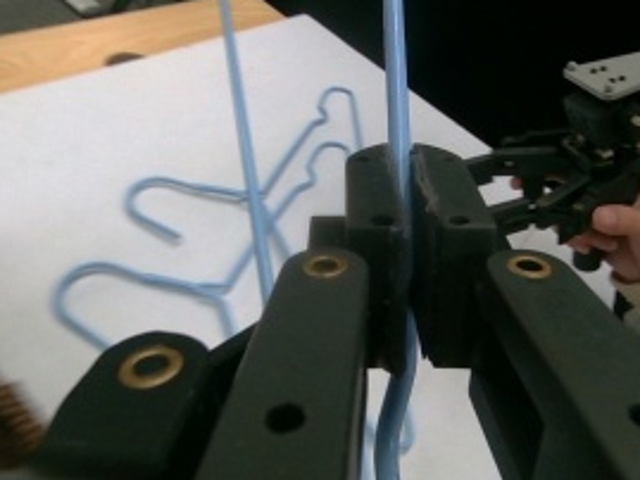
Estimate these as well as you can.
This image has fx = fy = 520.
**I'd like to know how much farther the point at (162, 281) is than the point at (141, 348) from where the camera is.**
29 cm behind.

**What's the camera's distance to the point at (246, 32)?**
61 cm or so.

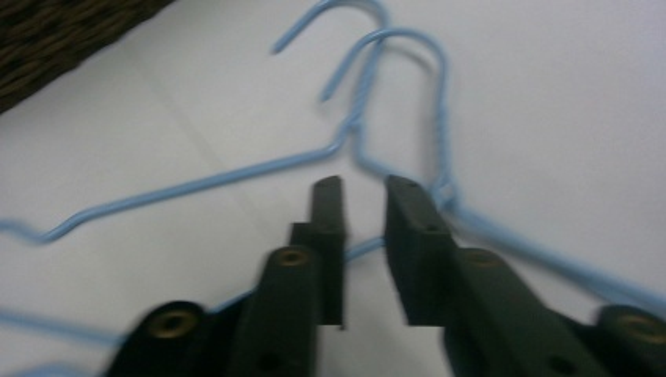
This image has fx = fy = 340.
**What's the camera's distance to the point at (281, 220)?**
15 cm or so.

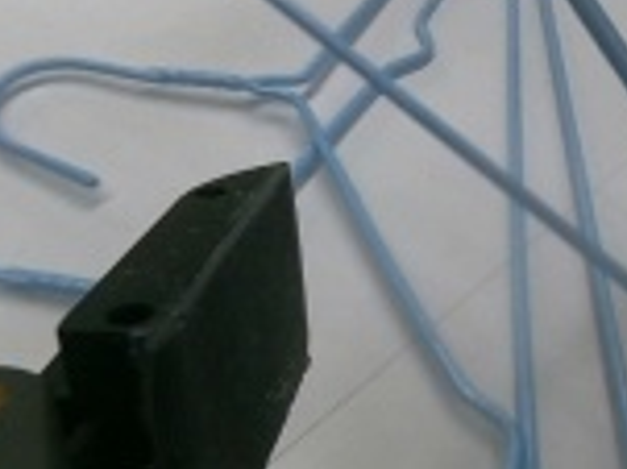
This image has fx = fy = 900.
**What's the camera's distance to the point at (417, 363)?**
26 cm or so.

